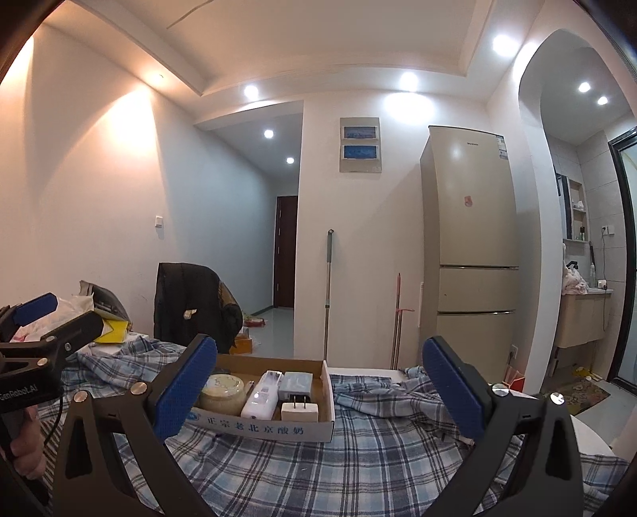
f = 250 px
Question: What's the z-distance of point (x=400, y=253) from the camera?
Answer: Roughly 1.66 m.

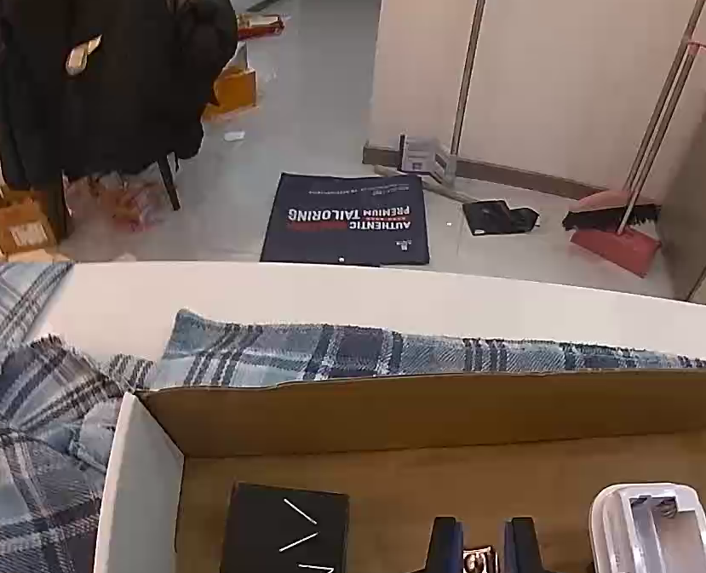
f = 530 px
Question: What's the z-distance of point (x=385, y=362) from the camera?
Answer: Roughly 0.20 m.

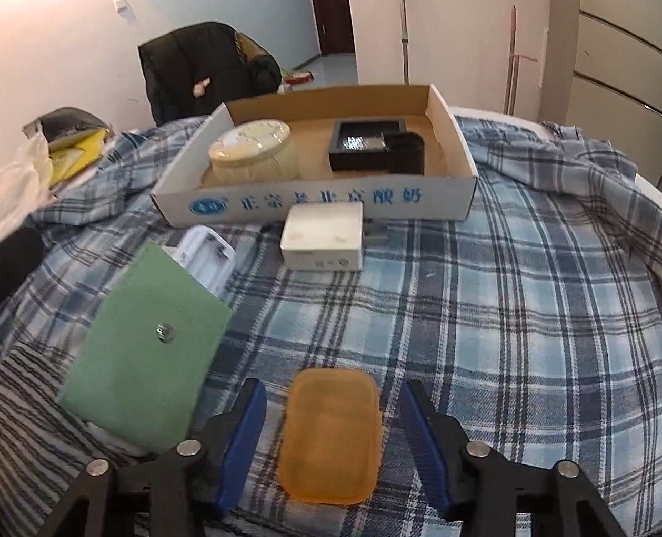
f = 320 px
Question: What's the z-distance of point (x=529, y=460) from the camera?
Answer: Roughly 0.11 m.

